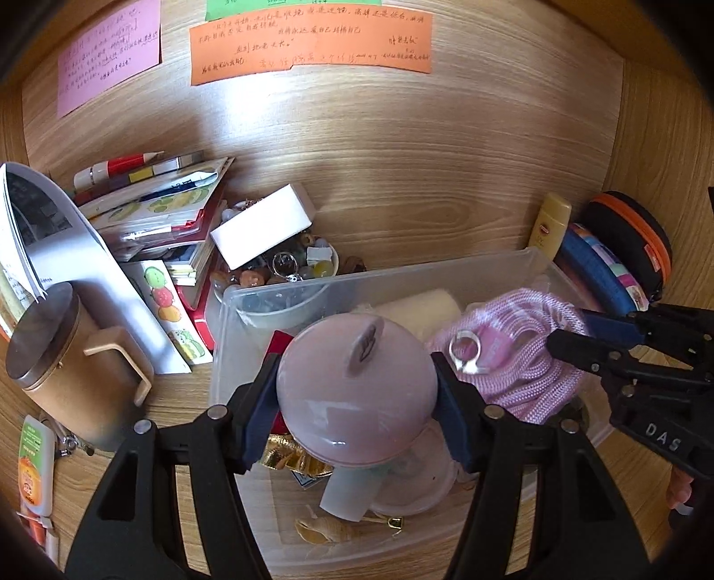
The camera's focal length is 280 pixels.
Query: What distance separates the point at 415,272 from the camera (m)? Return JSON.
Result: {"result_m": 0.184}
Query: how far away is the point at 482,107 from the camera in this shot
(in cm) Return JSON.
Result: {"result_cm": 20.8}
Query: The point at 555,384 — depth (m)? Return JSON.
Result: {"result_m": 0.120}
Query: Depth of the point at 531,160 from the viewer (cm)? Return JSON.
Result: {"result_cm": 25.0}
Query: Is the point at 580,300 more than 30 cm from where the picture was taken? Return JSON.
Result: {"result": false}
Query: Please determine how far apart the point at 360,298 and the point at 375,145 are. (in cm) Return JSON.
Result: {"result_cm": 14.3}
